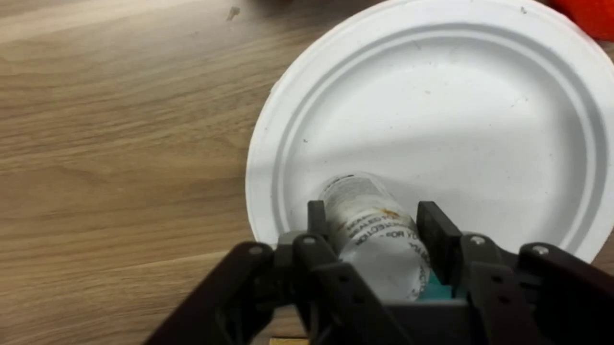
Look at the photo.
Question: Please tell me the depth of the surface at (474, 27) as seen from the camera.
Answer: Approx. 175 millimetres

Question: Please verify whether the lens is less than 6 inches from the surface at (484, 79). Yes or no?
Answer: No

